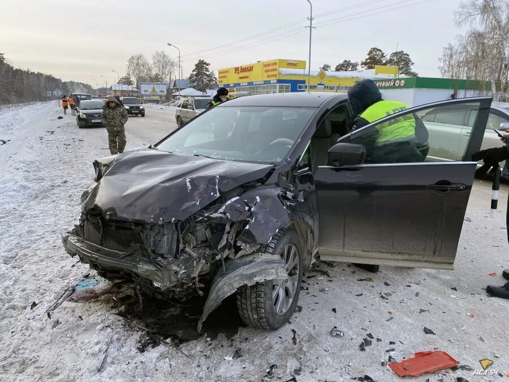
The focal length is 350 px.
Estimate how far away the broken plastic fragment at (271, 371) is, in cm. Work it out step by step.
Edges: (275, 364), (268, 378)
Actual size ≈ 10.6 cm
Apparent size = sqrt((275 - 268)^2 + (378 - 364)^2) = 16 px
Depth = focal length * actual size / apparent size = 350 * 10.6 / 16 = 231.9 cm
